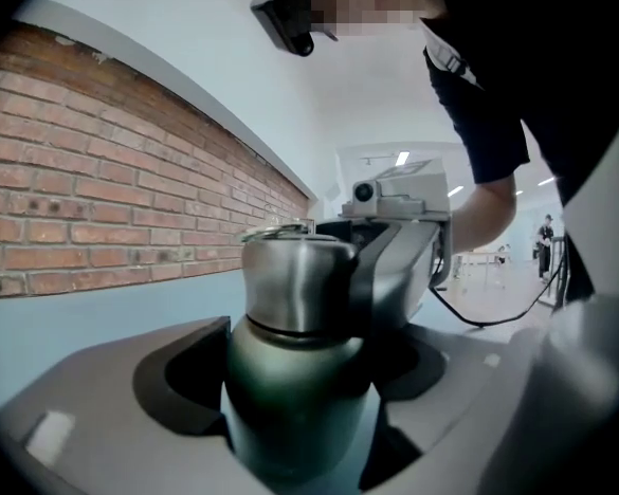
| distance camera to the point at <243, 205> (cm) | 77.7 |
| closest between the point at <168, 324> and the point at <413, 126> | point at <168, 324> |
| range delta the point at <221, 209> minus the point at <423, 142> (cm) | -80.2 |
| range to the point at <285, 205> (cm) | 123.2 |
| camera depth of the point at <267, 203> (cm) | 98.7 |
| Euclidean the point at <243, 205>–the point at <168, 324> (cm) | 68.3 |
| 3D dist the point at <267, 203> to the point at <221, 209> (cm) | 38.9 |
